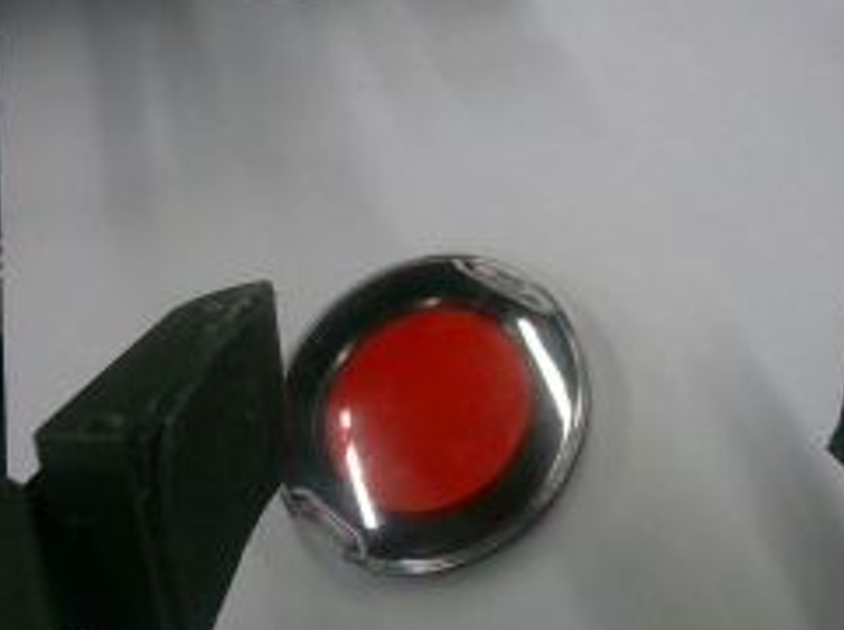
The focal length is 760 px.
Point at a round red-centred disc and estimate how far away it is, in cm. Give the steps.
Position in the image: (432, 390)
Edges: (352, 484), (503, 333)
Apparent size = √((503 − 352)² + (484 − 333)²) = 214 px
True size ≈ 3.9 cm
Distance = focal length × true size / apparent size = 760 × 3.9 / 214 = 13.9 cm
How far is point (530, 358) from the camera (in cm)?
13.8
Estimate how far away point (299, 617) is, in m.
0.136
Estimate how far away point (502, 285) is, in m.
0.145
